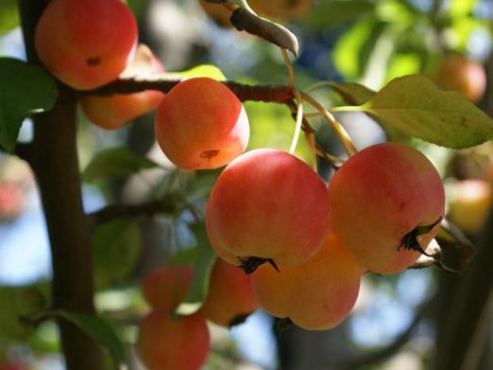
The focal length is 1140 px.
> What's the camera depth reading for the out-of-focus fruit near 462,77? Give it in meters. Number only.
0.680
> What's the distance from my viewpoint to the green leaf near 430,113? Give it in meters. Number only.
0.338
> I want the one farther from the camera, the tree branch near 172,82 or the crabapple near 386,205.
tree branch
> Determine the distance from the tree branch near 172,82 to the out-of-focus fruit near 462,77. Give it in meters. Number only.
0.342
